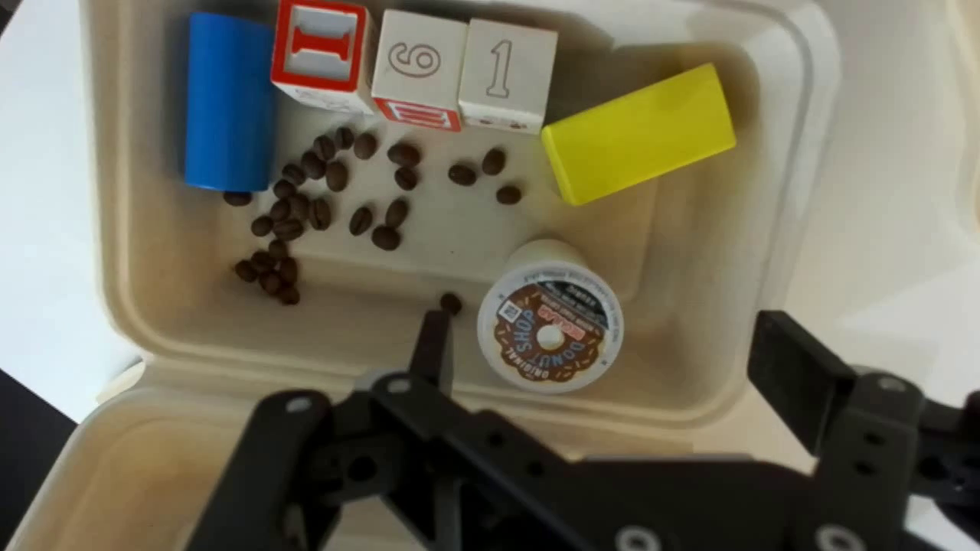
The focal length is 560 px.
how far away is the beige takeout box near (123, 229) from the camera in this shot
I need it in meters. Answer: 0.200
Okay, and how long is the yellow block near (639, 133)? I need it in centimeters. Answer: 6.3
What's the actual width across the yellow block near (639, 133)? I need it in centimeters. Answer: 3.0
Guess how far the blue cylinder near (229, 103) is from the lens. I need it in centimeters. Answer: 20.2
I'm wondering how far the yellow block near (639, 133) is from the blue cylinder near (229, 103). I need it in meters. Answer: 0.145
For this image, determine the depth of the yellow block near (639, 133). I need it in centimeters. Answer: 19.1
